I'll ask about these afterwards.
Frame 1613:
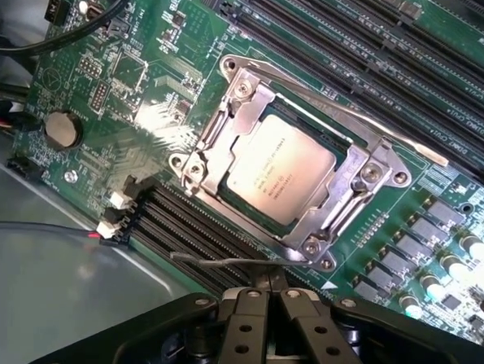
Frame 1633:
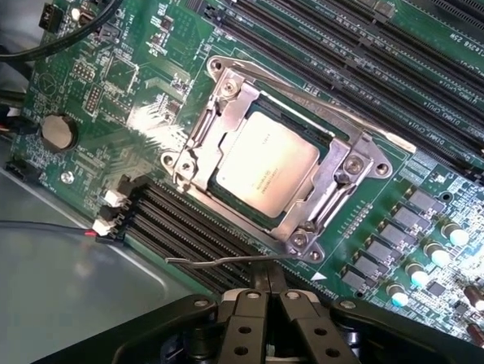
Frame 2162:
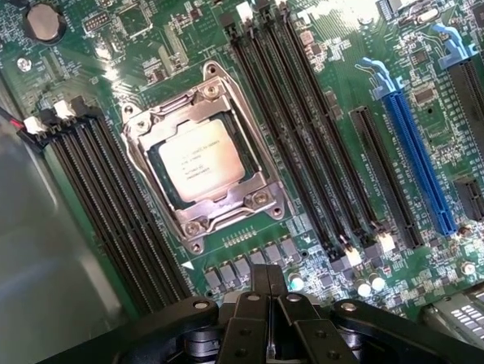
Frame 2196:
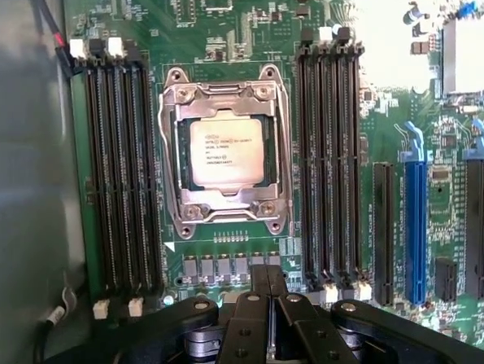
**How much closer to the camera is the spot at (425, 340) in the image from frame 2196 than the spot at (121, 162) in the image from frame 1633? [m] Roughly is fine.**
0.10

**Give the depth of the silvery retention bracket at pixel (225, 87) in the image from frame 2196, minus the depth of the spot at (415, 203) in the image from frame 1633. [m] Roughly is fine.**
0.04

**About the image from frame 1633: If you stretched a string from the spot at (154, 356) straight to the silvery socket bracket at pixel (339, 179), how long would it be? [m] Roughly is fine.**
0.11

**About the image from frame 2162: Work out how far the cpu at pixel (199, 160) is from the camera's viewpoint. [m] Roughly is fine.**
0.19

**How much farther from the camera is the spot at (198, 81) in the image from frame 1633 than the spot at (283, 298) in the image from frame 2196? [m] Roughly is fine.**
0.05

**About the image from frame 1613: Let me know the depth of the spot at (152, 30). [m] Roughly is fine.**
0.16

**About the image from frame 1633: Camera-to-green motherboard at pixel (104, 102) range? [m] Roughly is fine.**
0.18

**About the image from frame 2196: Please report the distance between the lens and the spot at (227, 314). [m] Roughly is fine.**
0.11

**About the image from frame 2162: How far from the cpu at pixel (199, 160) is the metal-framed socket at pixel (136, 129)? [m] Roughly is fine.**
0.04

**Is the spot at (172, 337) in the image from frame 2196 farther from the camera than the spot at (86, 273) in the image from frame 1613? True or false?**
false

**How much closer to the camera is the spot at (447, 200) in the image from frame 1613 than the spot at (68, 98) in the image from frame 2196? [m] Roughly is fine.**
0.04

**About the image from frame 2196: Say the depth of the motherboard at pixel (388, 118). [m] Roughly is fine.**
0.20

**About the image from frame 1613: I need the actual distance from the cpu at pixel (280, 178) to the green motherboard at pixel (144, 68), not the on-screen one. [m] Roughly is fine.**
0.09

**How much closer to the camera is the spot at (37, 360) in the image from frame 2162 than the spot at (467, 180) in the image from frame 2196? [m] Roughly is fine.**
0.06

